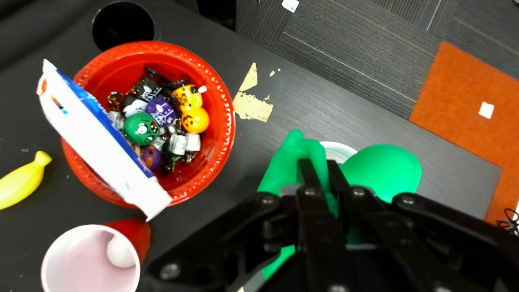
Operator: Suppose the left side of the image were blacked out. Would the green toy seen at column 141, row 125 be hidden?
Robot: yes
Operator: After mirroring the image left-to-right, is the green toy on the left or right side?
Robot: right
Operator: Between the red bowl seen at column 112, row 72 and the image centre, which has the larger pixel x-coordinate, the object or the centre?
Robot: the centre
